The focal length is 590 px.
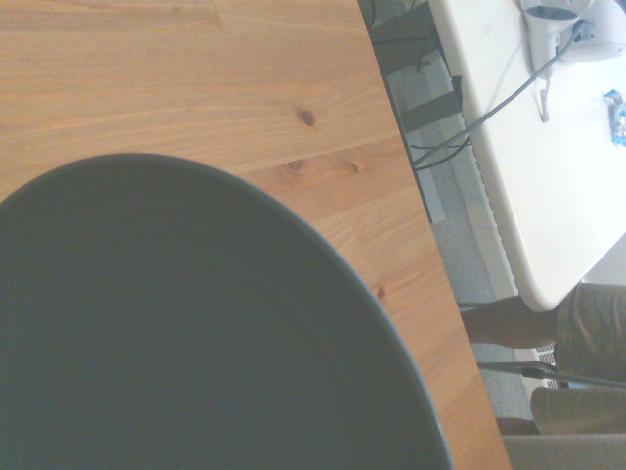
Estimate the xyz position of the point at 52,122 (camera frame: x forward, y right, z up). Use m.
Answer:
(0.304, -0.131, 0.061)

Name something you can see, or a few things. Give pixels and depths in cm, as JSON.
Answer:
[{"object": "white table", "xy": [547, 146], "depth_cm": 76.8}, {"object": "person", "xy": [547, 323], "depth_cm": 136.9}]

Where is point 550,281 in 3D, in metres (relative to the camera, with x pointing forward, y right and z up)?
(0.678, 0.273, -0.045)

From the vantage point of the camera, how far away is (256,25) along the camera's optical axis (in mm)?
436

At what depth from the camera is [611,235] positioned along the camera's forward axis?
0.877m

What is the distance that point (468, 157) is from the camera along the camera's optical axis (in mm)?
2062

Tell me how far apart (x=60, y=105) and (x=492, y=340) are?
139.3cm

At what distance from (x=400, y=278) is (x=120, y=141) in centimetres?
26.6

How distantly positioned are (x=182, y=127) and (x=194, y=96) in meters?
0.026

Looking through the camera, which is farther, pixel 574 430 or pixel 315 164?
pixel 574 430

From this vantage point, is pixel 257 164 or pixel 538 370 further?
pixel 538 370

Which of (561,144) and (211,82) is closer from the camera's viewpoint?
(211,82)

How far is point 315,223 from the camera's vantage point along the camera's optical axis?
1.438 ft

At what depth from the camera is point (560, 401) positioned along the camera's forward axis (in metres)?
1.124

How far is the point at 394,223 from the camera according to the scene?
515 millimetres

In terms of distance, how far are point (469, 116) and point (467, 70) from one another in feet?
0.158

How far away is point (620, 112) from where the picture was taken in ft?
3.372

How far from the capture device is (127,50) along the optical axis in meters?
0.347
